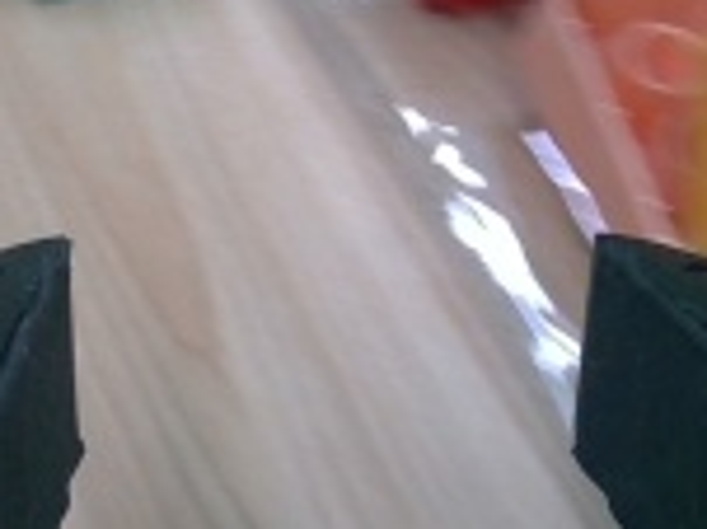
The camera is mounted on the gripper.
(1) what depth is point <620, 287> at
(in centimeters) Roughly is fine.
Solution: 10 cm
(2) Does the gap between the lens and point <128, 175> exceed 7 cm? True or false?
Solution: true
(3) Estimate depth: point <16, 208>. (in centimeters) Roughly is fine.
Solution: 17 cm
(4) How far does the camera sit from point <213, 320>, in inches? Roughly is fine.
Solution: 6 in
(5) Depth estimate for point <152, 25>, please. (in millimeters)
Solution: 193 mm
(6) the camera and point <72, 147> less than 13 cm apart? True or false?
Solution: false
